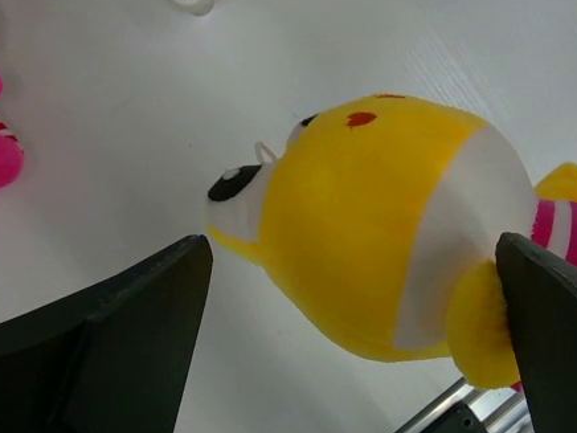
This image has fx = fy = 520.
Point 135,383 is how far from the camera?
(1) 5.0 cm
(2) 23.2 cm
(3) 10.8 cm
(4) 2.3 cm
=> 3
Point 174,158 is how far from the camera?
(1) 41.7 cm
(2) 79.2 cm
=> 1
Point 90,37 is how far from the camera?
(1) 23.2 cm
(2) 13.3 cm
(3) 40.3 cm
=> 3
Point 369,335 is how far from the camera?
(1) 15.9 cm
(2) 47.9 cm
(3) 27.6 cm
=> 1
